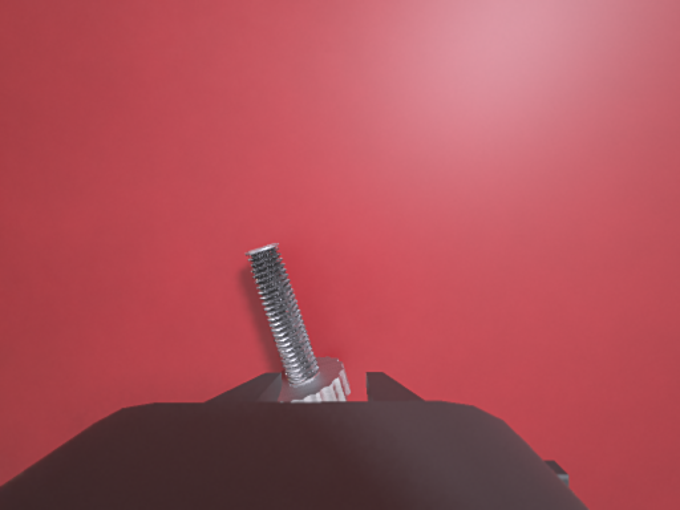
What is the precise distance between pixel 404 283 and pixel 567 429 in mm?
143

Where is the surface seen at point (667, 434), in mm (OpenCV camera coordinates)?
(207, 114, 209)

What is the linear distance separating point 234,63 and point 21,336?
236 millimetres

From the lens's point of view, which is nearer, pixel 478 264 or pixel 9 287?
pixel 478 264

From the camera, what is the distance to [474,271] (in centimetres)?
20.1

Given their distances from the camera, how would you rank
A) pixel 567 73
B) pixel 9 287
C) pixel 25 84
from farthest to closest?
pixel 9 287, pixel 25 84, pixel 567 73

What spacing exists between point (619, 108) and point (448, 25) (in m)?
0.105

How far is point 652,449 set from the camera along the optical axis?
0.691ft

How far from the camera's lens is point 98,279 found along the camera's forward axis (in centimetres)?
22.0

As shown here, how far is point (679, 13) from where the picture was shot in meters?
0.174

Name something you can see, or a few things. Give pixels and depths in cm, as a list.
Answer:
- bolt (294, 335): 18.2 cm

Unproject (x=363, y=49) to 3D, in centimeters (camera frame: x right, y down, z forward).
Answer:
(1.3, -11.6, 18.7)

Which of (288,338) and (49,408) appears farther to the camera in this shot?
(49,408)

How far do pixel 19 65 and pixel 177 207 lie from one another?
0.127 meters

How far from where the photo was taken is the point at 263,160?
20.0 centimetres

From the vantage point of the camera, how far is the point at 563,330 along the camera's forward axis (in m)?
0.203

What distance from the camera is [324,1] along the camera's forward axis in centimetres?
18.5

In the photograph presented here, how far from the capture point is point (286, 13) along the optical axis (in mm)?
187
